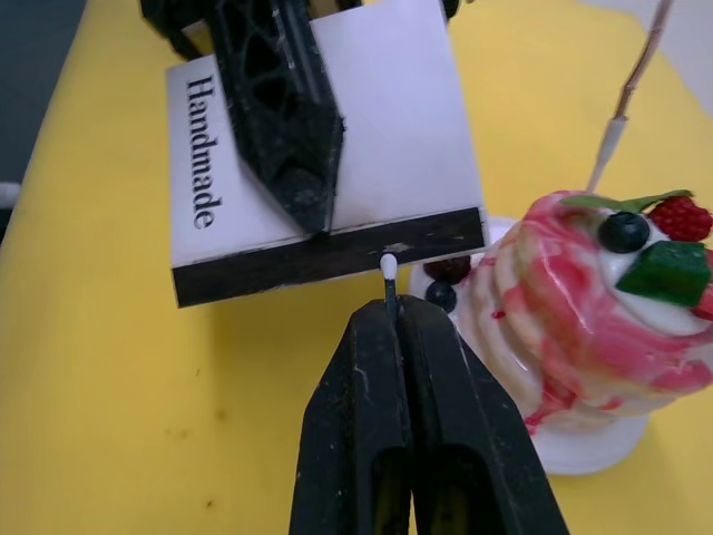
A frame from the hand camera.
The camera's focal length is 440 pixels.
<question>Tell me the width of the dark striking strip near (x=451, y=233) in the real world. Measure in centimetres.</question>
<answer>1.1 centimetres.</answer>
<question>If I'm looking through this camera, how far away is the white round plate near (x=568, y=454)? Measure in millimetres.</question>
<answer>170 millimetres.</answer>
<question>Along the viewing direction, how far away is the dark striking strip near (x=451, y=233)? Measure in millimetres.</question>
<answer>111 millimetres.</answer>
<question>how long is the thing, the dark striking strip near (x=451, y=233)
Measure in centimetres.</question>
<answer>8.3 centimetres.</answer>
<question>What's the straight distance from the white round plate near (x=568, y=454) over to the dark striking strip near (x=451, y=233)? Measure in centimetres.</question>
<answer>11.7 centimetres.</answer>
